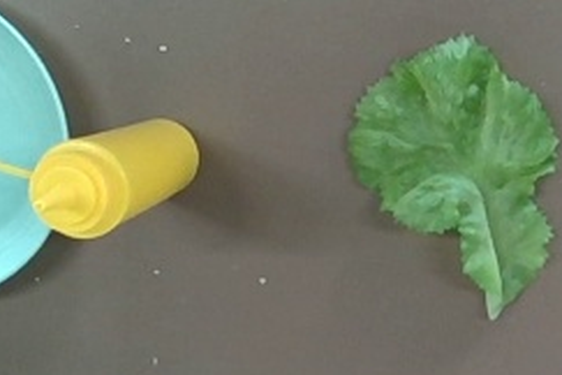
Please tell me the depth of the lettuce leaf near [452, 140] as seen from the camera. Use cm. about 54.4 cm
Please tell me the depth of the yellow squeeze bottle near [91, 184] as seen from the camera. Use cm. about 41.5 cm
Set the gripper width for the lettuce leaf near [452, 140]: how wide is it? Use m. about 0.142 m
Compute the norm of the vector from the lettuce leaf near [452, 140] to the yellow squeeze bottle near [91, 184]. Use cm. about 21.9 cm
